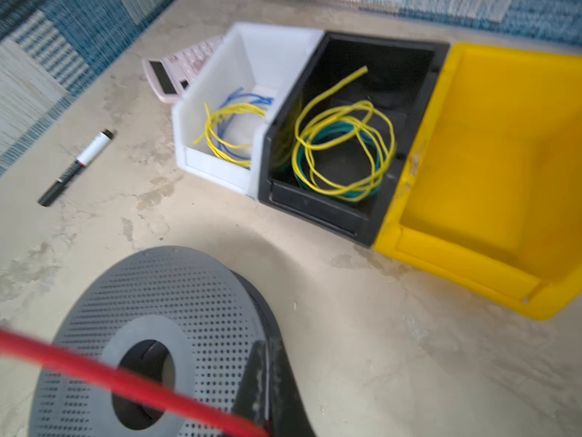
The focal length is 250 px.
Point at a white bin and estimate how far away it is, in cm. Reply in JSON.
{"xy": [260, 58], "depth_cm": 32.4}
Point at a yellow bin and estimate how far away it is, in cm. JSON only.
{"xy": [505, 216], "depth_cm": 22.7}
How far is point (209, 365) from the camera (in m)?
0.18
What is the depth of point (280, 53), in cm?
30.5
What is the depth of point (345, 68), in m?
0.27
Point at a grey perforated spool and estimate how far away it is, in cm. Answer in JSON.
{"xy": [172, 283], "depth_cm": 21.0}
